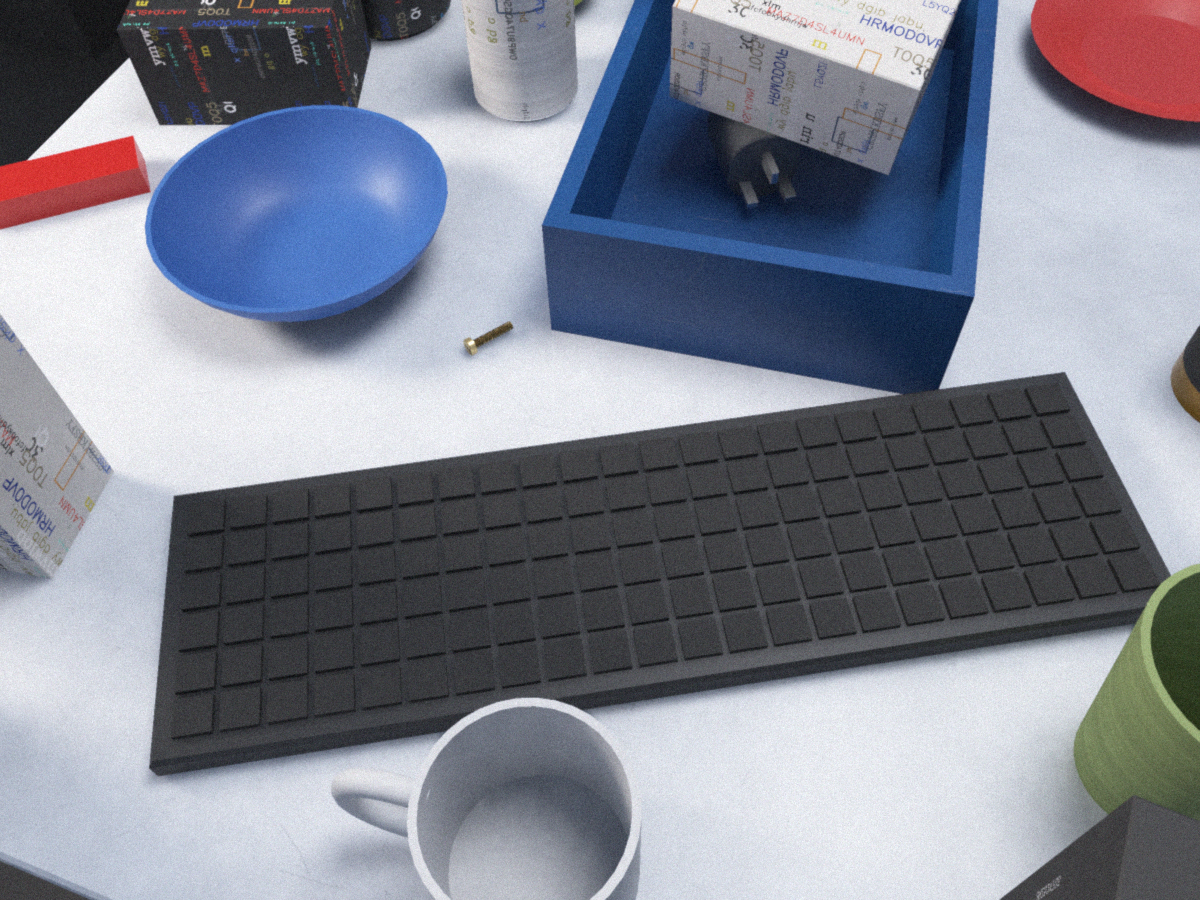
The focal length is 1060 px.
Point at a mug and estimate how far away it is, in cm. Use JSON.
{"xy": [513, 807], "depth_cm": 41.7}
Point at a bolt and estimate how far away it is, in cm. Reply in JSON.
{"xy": [486, 338], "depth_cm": 55.3}
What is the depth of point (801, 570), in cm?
45.9
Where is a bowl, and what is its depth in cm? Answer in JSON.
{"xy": [297, 212], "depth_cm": 61.4}
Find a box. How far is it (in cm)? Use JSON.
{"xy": [245, 56], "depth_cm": 62.5}
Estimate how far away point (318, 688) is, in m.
0.43
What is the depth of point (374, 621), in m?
0.45
